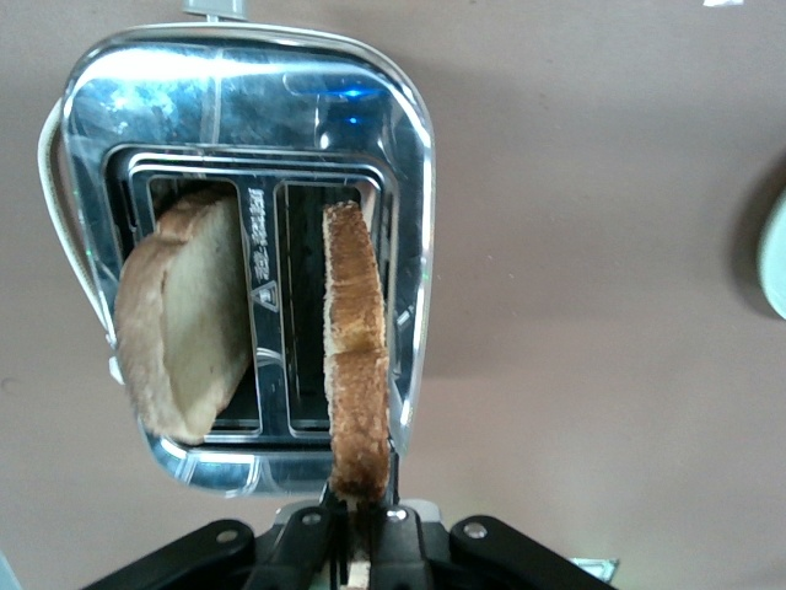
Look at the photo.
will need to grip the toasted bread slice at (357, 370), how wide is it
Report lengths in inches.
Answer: about 0.7 inches
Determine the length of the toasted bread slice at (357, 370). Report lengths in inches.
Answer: about 3.8 inches
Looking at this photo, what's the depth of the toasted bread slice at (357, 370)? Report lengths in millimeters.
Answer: about 128 millimeters
